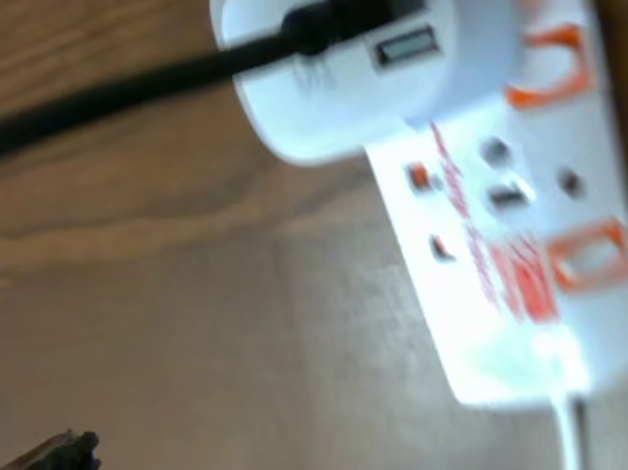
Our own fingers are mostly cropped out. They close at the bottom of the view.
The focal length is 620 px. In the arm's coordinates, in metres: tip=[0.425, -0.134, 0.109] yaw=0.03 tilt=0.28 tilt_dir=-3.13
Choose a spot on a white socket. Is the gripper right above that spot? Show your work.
White socket: at (528, 185)
Spot straight below the gripper: (469, 233)
Offset right in the image ~ 0.015 m
Offset up in the image ~ 0.017 m
Image right, in the arm's axes = (cos(yaw), sin(yaw)) = (cos(0.03), sin(0.03)) = (1.000, 0.030)
Image up, in the arm's axes = (-sin(yaw), cos(yaw)) = (-0.030, 1.000)
Move = offset right * image right + offset up * image up = 0.015 * (1.000, 0.030) + 0.017 * (-0.030, 1.000) = (0.014, 0.017) m
Target = tip + move = (0.425, -0.134) + (0.014, 0.017) = (0.439, -0.117) m
Distance to move = sqrt(0.014**2 + 0.017**2) = 0.022 m
Lined up (within 0.02 m)? 0.022 >= 0.02, so no
